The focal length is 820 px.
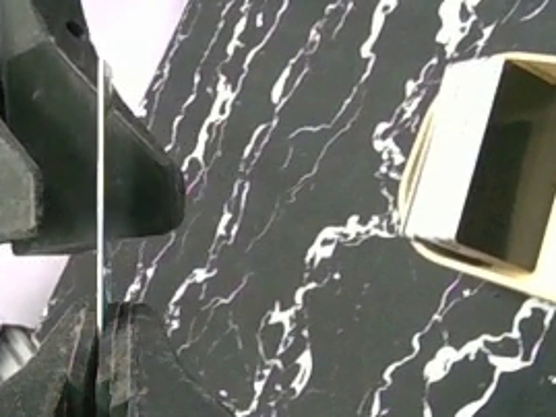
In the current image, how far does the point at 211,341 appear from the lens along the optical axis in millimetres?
535

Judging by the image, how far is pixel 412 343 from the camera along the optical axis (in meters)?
0.435

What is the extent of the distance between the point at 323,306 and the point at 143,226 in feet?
1.009

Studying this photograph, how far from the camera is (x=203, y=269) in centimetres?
55.9

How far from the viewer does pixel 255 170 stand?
552 millimetres

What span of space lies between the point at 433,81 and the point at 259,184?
0.133 m

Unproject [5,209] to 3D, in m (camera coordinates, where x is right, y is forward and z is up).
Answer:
(-0.054, 0.156, 0.000)

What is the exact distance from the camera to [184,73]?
63.8 centimetres

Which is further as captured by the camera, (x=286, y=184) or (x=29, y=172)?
(x=286, y=184)

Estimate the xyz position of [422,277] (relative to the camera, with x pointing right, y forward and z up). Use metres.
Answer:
(0.074, 0.442, -0.036)

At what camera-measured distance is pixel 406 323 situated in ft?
1.448

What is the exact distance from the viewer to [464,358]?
414 mm

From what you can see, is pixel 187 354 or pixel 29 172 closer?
pixel 29 172

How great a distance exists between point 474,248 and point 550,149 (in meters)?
0.063

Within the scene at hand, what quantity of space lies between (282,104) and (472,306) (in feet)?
0.660

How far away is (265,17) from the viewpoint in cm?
58.8

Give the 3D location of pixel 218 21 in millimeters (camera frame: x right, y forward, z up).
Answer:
(-47, 625, 143)

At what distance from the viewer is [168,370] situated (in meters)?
0.104

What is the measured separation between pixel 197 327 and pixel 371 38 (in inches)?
8.57

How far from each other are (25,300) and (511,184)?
47.1 centimetres
